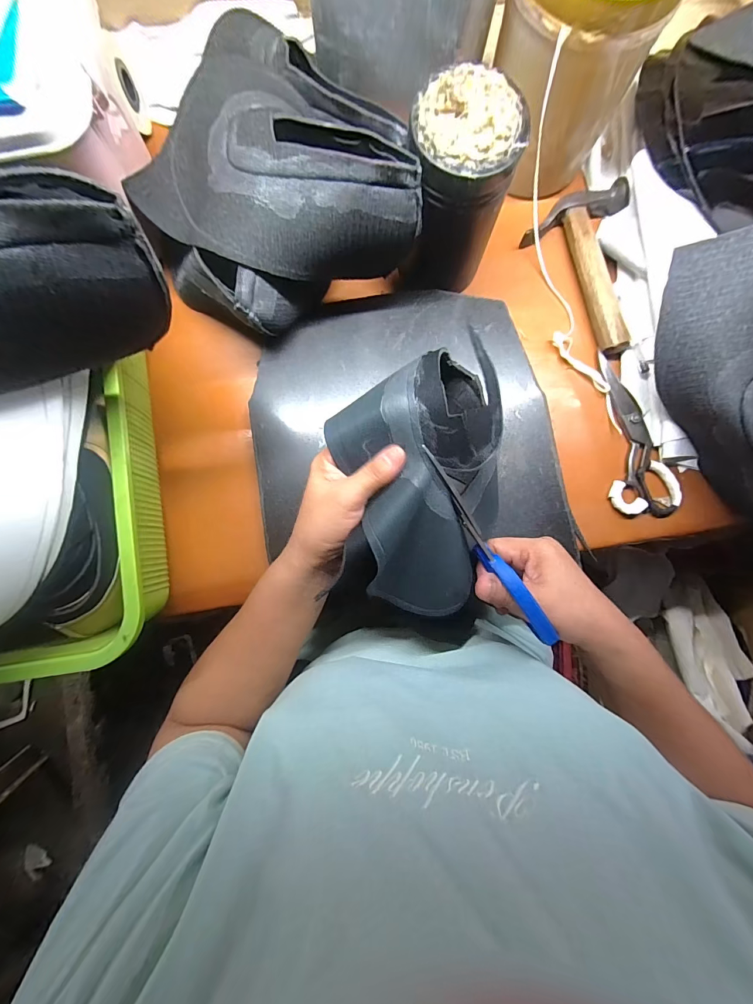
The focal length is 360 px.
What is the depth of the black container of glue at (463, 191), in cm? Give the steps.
Opposite edges: (474, 63), (455, 292)
Actual size ≈ 21.1 cm
Size in pixels = sqrt((474 - 455)^2 + (292 - 63)^2) = 230 px
Depth = focal length * actual size / size in pixels = 360 * 21.1 / 230 = 33.0 cm
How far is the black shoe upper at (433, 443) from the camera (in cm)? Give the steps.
Opposite edges: (423, 355), (446, 618)
Actual size ≈ 21.6 cm
Size in pixels = sqrt((446 - 423)^2 + (618 - 355)^2) = 264 px
Depth = focal length * actual size / size in pixels = 360 * 21.6 / 264 = 29.5 cm
